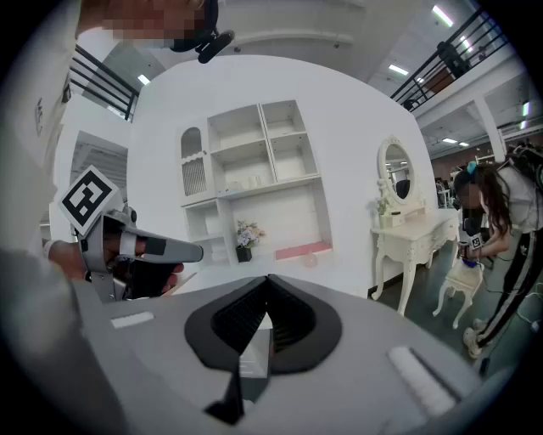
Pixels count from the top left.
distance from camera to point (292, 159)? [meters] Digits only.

1.062

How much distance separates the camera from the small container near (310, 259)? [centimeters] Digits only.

68.2

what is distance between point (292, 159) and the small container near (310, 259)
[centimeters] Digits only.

82.9

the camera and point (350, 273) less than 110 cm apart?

yes

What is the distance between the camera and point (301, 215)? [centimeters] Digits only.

108.4

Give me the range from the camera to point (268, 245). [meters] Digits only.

1.101

